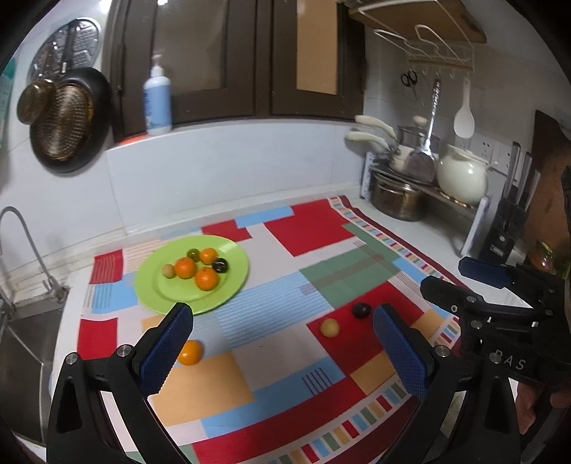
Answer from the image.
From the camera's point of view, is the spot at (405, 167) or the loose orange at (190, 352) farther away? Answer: the spot at (405, 167)
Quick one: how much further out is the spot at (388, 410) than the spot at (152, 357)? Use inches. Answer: 4.7 inches
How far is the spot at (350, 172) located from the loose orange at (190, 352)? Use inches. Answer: 25.7 inches
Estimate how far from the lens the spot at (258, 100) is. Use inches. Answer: 18.7 inches
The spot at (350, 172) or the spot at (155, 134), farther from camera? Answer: the spot at (350, 172)
